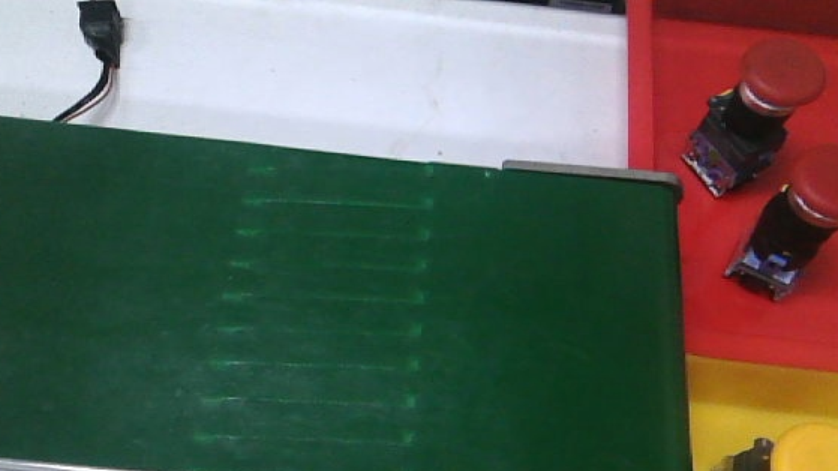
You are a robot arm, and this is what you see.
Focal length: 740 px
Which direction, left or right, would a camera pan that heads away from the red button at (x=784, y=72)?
left
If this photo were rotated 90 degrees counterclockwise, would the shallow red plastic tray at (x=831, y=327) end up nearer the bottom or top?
top
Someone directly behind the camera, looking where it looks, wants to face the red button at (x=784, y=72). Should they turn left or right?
right
